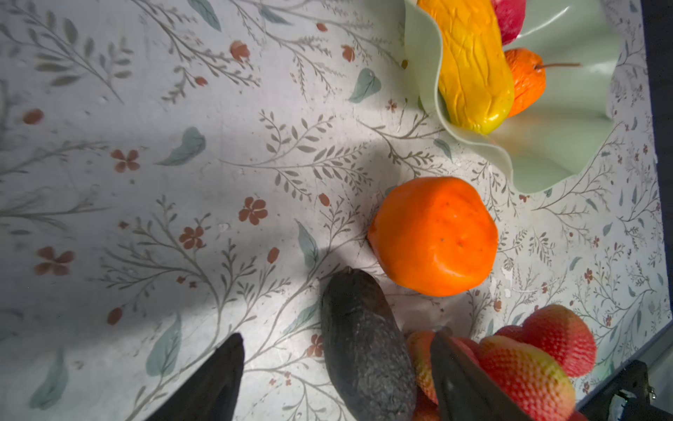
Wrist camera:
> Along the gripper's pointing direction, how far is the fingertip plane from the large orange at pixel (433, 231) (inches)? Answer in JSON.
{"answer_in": 1.7}
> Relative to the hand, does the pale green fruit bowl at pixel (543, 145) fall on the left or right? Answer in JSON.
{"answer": "right"}
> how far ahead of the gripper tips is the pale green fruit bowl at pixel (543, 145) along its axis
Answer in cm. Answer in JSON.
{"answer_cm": 14.9}
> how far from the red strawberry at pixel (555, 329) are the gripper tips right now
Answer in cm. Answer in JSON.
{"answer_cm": 15.4}
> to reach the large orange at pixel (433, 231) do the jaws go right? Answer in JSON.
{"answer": true}
